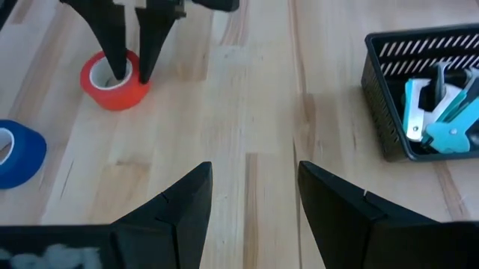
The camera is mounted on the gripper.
Suppose the picture is mirrored top-to-bottom. Is the orange-red tape roll then to the left or right of the blue tape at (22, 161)? -> Right.
Gust hitting the orange-red tape roll on its centre-facing side: would it move right or left in the photo? -> Left.
Which half of the picture would contain the blue tape, right or left, after a flip that keeps the top and bottom edges where they are? -> Right.
